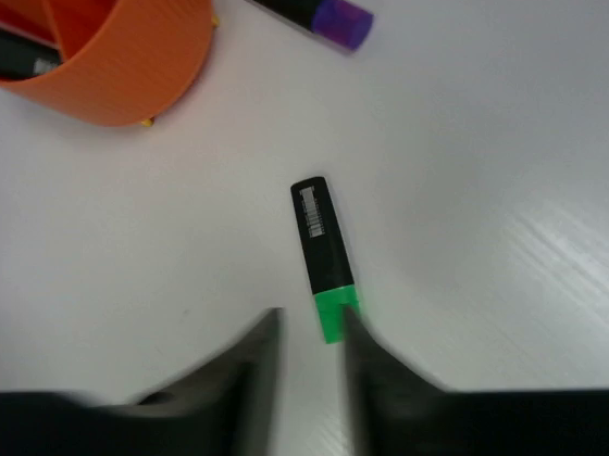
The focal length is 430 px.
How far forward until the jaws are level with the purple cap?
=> Roughly 20.7 cm ahead of the tips.
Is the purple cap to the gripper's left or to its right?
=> Should be right.
